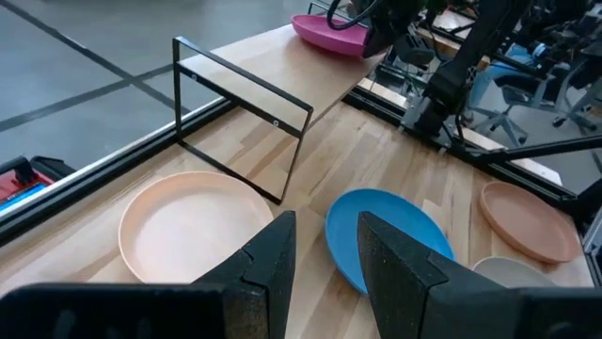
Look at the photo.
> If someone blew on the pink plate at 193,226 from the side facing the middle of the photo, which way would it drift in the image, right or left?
left
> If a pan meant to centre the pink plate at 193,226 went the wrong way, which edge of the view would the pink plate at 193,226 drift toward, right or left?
left
